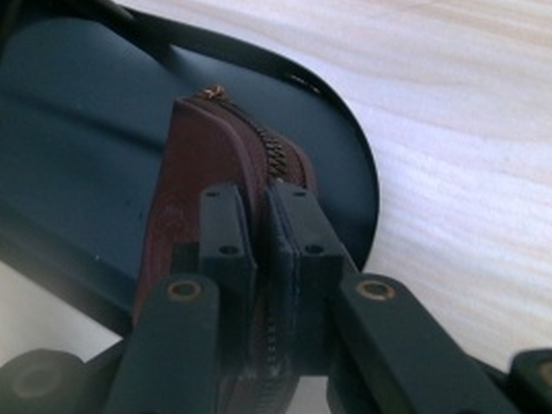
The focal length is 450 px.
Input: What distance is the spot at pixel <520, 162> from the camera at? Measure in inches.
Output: ~8.2 inches
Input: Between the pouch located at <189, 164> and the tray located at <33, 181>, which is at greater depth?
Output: the tray
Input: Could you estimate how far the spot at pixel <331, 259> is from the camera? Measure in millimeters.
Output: ~80 millimeters
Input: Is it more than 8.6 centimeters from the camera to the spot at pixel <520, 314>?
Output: yes
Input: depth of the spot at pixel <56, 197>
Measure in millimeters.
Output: ~252 millimeters
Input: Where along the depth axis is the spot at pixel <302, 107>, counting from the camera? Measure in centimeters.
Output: ~22.4 centimeters
